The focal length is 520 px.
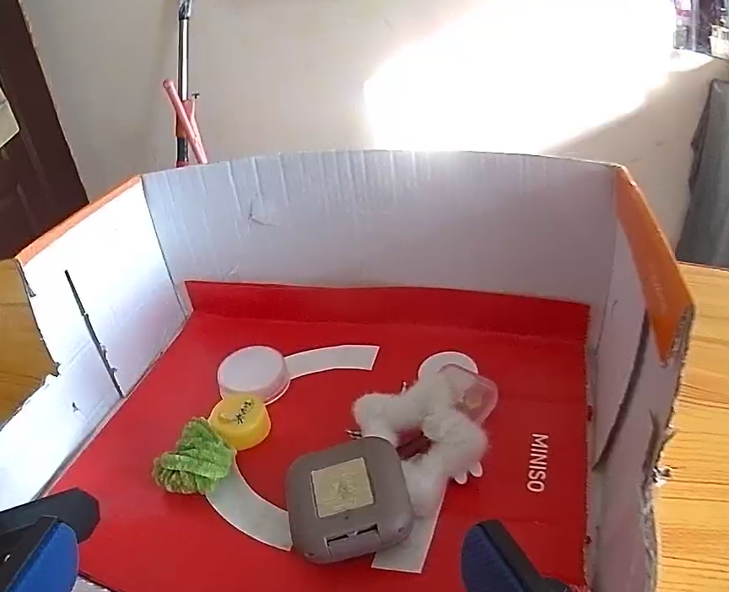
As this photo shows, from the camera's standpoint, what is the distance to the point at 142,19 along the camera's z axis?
1202 millimetres

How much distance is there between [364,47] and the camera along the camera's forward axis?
3.826 feet

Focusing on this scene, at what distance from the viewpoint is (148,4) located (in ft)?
3.852

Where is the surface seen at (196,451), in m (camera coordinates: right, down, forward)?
(-0.074, 0.068, 0.213)

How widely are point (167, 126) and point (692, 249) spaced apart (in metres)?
1.464

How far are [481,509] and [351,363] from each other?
12.1cm

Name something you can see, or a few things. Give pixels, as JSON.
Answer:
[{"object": "white fluffy ring", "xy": [427, 426]}]

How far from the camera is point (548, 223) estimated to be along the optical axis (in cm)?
25.5

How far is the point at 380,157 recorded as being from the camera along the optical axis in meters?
0.270

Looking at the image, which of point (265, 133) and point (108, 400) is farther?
point (265, 133)

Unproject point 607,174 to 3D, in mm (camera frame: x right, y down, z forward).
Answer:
(119, -62, 230)

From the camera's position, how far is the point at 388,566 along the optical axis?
7.15 inches

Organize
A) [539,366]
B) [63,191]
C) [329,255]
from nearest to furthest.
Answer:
[539,366]
[329,255]
[63,191]

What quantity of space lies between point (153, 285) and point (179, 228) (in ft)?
0.136

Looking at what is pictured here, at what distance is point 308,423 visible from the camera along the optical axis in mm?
257

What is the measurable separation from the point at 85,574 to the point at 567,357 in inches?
10.54

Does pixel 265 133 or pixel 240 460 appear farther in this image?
pixel 265 133

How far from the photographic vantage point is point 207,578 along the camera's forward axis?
0.180 metres
